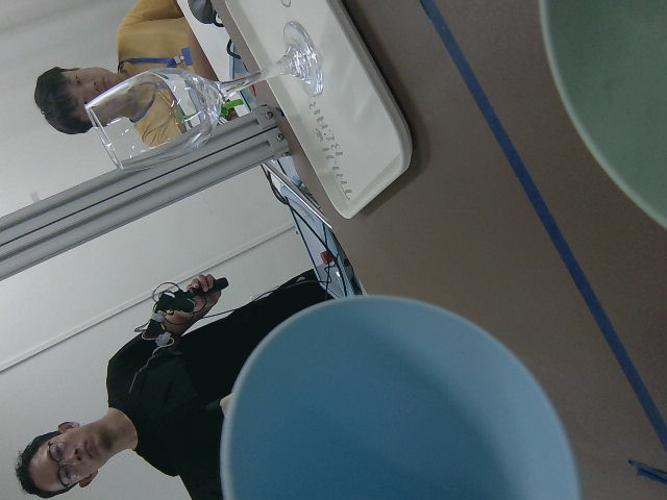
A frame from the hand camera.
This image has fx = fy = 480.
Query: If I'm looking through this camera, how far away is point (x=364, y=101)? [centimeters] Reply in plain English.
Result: Measured from the camera, point (x=364, y=101) is 38.7 cm away.
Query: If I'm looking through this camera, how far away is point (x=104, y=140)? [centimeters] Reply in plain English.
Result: Measured from the camera, point (x=104, y=140) is 39.8 cm away.
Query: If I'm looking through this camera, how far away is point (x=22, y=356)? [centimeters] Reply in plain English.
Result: Measured from the camera, point (x=22, y=356) is 217.0 cm away.
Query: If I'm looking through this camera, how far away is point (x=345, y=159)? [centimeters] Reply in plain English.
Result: Measured from the camera, point (x=345, y=159) is 48.3 cm away.
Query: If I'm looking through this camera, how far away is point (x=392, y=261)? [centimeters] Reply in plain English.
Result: Measured from the camera, point (x=392, y=261) is 50.5 cm away.
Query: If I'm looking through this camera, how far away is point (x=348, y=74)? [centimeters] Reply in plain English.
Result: Measured from the camera, point (x=348, y=74) is 38.9 cm away.
